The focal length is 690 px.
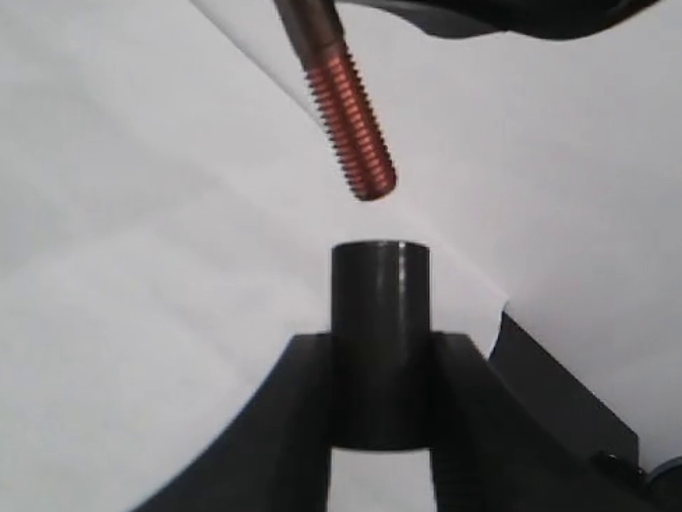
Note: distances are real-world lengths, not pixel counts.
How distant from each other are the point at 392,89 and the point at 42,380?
471mm

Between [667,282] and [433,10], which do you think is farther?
[667,282]

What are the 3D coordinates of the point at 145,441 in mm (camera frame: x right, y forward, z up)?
(-110, 407, -104)

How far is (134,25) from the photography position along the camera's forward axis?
708 mm

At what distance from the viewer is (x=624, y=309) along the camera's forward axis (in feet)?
2.260

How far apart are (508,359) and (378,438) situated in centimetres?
60.4

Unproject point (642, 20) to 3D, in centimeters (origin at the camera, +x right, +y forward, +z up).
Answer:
(26.5, 58.6, 20.7)

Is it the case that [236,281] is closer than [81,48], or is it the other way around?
[236,281]

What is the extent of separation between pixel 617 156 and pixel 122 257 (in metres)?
0.449

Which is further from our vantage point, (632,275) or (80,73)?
(632,275)

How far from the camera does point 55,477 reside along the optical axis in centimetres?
36.5

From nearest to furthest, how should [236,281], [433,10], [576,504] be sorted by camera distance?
[576,504] < [433,10] < [236,281]

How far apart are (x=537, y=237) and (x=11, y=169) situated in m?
0.485

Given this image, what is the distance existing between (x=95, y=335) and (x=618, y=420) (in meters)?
0.551

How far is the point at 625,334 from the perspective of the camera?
27.45 inches

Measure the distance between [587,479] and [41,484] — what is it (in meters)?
0.344

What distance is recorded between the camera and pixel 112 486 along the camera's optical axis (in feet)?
1.245

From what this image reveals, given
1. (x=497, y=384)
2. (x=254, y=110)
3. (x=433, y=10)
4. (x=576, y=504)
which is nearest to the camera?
(x=576, y=504)

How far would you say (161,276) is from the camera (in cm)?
49.6

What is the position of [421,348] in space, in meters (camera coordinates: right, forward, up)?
(0.013, 0.115, -0.015)

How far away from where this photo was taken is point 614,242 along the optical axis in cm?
67.0

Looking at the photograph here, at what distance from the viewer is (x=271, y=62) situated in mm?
797

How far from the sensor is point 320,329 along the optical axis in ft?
1.833
